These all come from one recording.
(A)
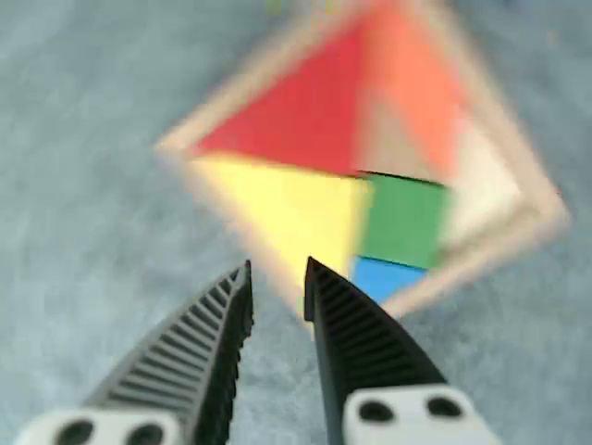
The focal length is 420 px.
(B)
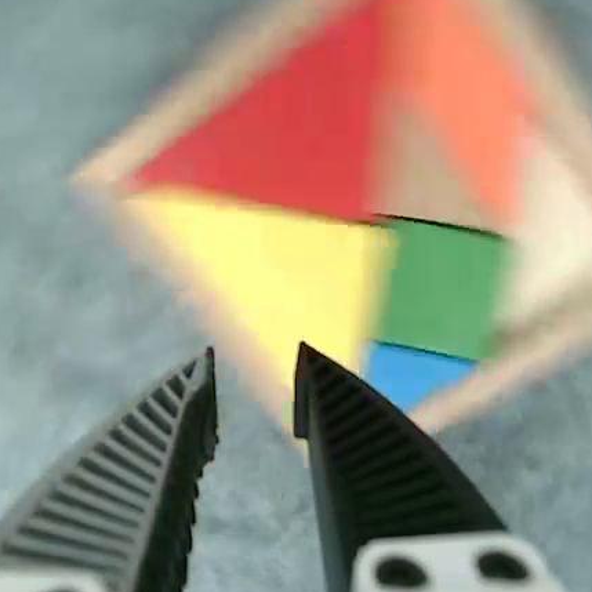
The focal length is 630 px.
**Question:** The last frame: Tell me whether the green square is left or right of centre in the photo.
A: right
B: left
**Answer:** A: right

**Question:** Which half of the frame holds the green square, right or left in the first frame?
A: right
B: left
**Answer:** A: right

